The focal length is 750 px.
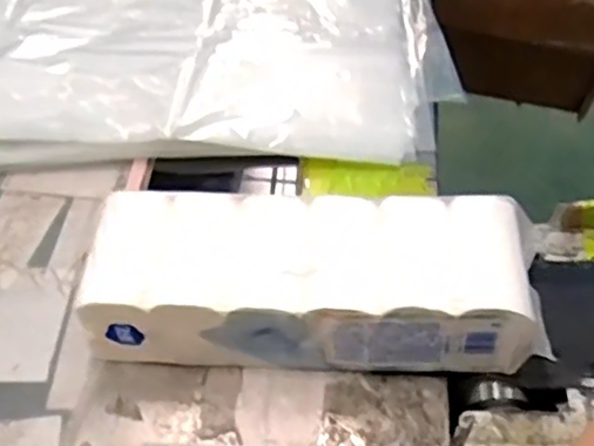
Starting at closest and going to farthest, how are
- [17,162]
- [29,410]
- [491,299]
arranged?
[491,299] < [29,410] < [17,162]

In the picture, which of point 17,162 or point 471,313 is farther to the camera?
point 17,162

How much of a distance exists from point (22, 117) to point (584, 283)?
2.060 feet

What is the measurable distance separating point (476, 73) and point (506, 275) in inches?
29.79

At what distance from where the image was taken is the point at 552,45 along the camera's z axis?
1181mm

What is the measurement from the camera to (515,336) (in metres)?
0.595

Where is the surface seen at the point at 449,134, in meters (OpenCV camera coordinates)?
(0.379, -0.221, 1.859)

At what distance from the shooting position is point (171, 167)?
834 millimetres

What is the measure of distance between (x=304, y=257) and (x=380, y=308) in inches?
3.33

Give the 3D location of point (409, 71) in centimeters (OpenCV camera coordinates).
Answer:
(13.6, -18.4, 90.5)

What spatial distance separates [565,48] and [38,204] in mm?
836

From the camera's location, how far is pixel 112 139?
817 mm

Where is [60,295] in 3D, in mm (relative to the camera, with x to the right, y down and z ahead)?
(-229, 70, 728)

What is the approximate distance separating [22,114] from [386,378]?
51.4 cm

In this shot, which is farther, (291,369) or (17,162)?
(17,162)

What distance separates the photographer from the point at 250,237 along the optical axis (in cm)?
65.9

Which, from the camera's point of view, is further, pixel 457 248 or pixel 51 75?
pixel 51 75

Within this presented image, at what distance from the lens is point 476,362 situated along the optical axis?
632 mm

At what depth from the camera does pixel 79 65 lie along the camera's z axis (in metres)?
0.918

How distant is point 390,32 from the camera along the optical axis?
948 millimetres

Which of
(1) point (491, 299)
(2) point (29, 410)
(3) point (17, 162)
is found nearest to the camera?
(1) point (491, 299)

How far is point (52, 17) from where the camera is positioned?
0.969 m

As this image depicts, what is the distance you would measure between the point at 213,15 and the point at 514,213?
0.504 meters
